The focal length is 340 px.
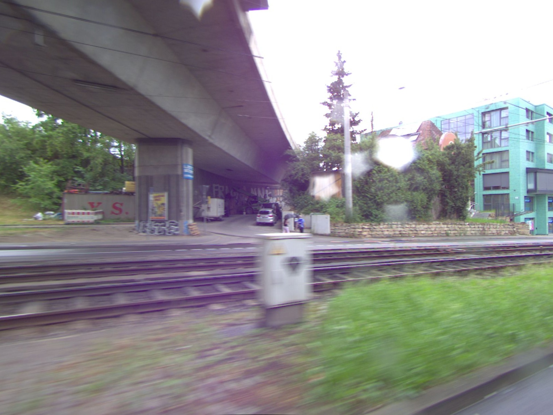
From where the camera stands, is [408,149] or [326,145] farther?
[326,145]

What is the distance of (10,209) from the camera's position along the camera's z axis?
3355 centimetres

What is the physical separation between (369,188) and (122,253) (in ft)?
72.8

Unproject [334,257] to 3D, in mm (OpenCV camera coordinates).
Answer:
(1894, 1573, 11293)

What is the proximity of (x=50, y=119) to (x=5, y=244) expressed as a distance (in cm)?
2986

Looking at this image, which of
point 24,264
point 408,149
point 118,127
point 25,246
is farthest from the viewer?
point 408,149

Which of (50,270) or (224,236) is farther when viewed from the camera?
(224,236)

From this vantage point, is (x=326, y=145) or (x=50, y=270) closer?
(x=50, y=270)

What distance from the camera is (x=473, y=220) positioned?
1394 inches

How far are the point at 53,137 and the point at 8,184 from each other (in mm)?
7052

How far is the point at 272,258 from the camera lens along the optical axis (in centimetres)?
422

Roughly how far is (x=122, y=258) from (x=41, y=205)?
30.6 m

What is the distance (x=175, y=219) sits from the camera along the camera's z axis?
75.8ft

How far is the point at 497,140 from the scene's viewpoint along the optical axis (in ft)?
163

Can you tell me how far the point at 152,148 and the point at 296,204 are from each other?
52.3ft

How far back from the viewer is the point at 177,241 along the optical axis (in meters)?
18.2

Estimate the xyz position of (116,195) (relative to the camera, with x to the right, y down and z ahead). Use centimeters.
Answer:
(-1572, -112, 3285)

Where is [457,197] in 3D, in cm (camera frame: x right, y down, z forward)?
(1812, -97, 3511)

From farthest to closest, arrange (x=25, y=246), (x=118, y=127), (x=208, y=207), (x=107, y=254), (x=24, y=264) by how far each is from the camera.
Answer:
(x=208, y=207) > (x=118, y=127) > (x=25, y=246) > (x=107, y=254) > (x=24, y=264)

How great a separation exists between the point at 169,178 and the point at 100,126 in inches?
207

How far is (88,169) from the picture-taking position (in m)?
39.7

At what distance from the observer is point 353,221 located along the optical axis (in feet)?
91.2

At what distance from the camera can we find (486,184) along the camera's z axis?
50.3 m
